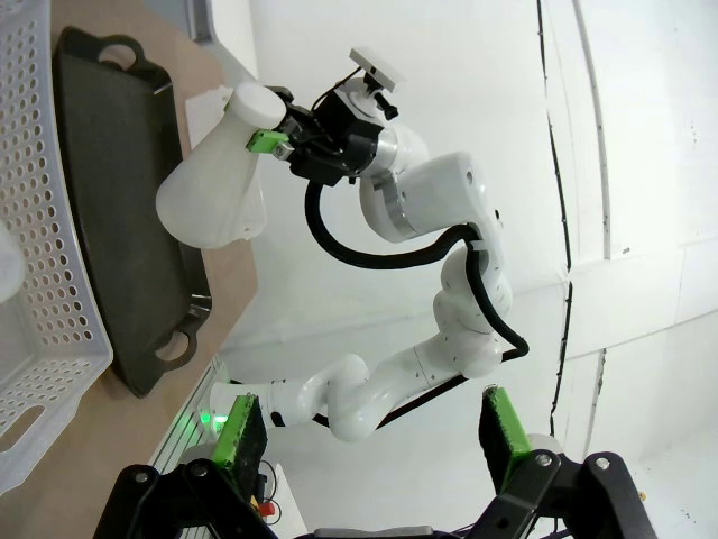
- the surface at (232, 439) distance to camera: 10.8 centimetres
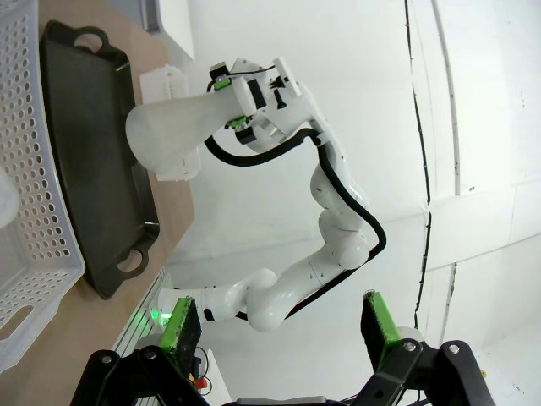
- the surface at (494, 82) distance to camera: 133.7 centimetres
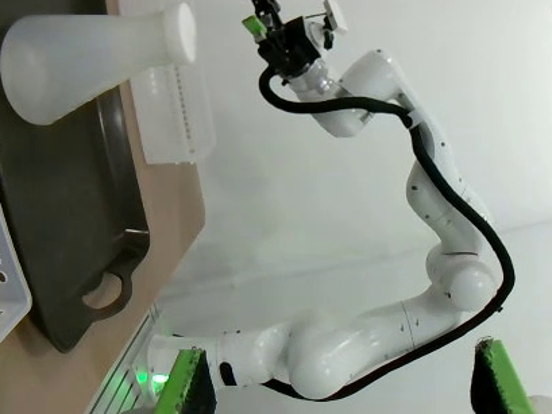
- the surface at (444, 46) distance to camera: 139.4 centimetres
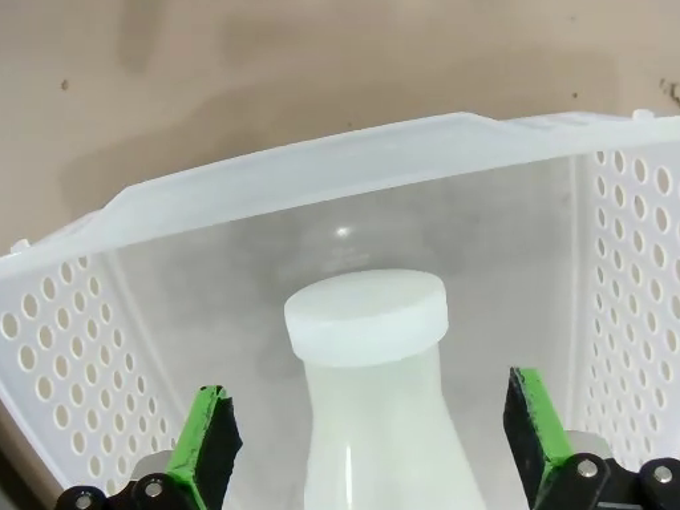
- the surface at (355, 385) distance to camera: 13.3 centimetres
